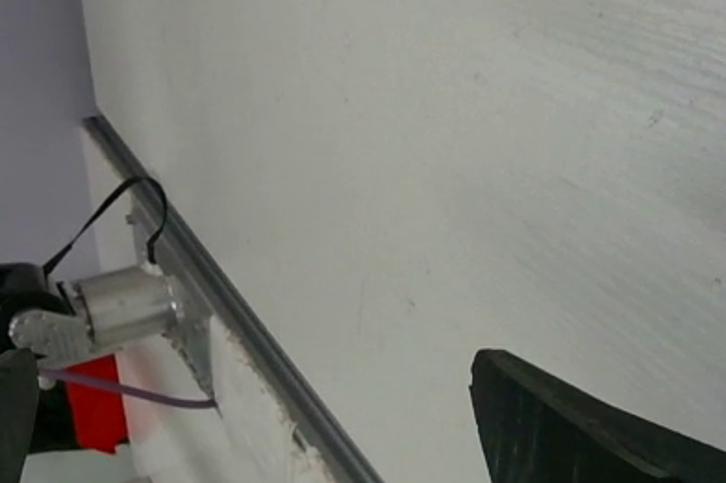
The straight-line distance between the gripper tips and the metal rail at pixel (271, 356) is thirty-three centimetres.
